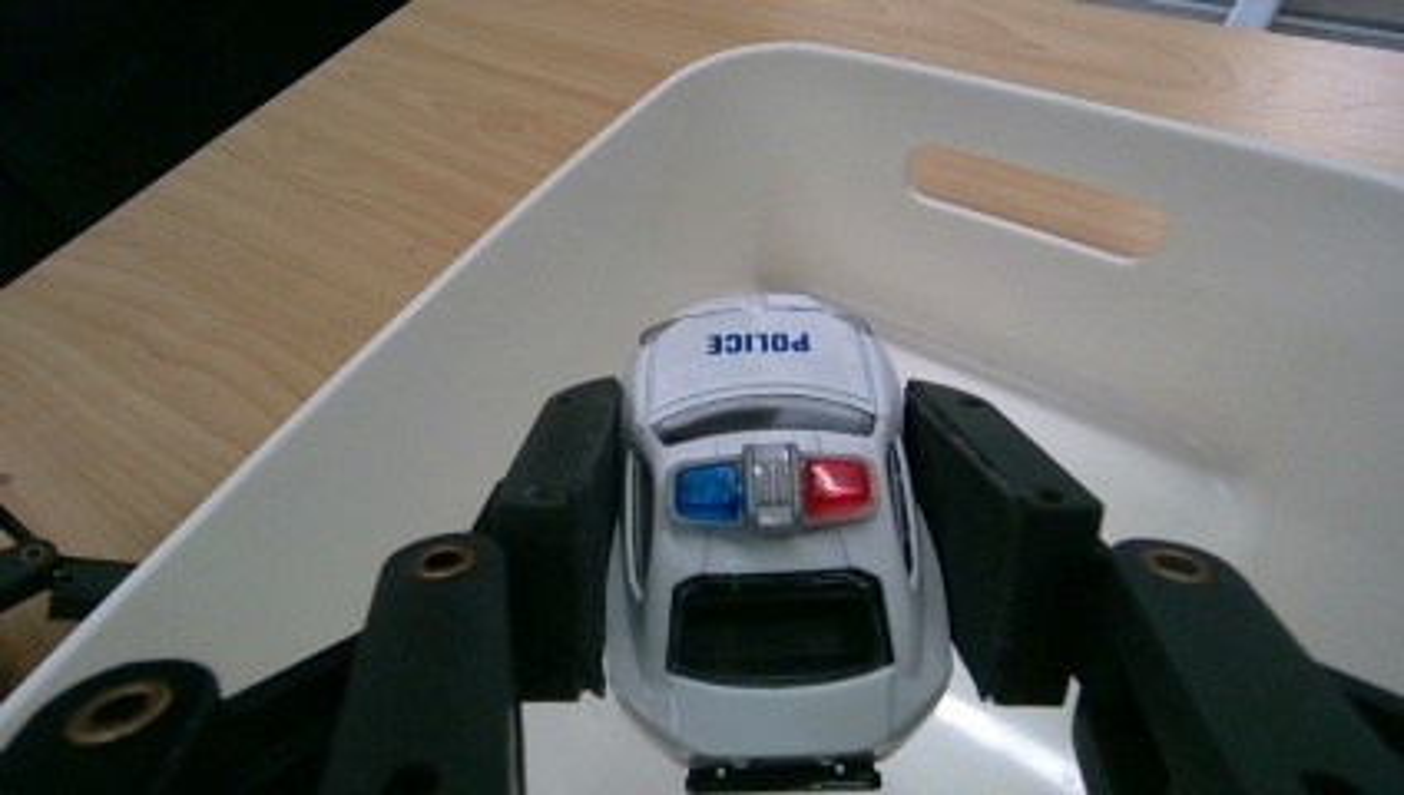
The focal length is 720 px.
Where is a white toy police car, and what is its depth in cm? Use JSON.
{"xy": [776, 647], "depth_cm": 7.8}
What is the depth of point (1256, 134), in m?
0.295
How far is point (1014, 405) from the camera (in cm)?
23.7
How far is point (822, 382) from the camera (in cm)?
9.1
